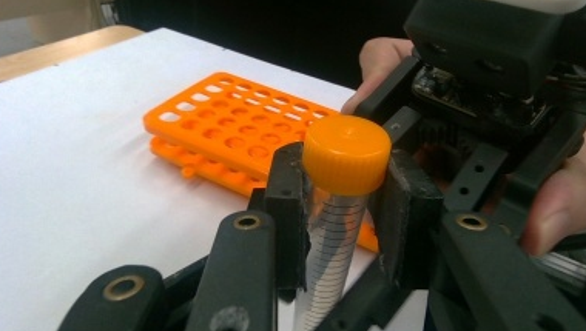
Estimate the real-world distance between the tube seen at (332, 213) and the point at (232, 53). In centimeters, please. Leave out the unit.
48.8
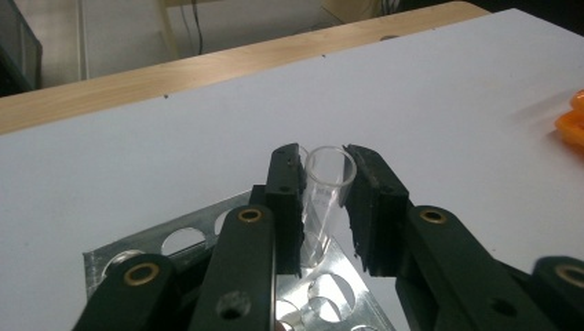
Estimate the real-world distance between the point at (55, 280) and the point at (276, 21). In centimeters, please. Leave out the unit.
200.6
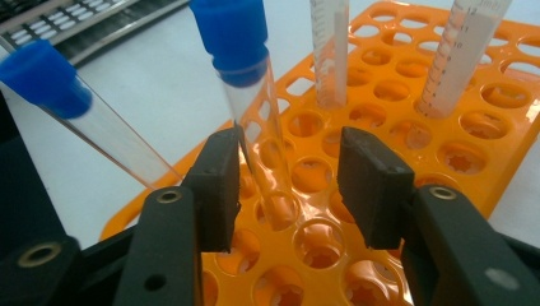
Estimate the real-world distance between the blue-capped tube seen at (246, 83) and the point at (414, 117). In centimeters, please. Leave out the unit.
10.0
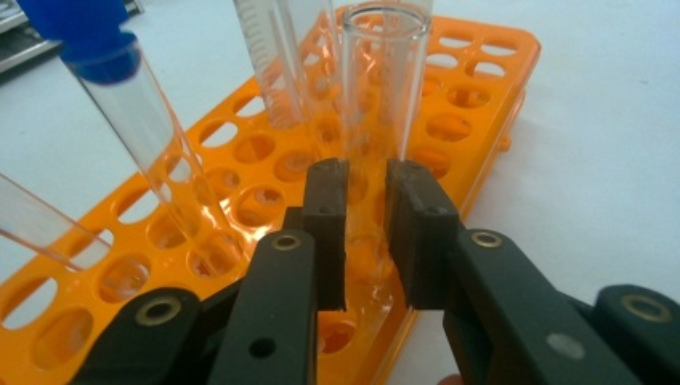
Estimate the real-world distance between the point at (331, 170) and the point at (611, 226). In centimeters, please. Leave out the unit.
14.5
